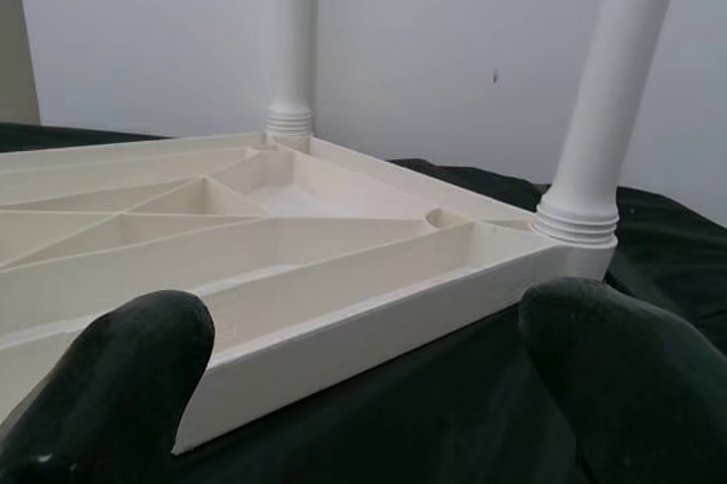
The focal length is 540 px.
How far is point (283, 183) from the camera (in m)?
0.52
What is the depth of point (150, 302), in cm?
8.8
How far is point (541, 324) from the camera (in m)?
0.09
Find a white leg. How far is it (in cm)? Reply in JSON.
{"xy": [290, 111], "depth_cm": 54.0}
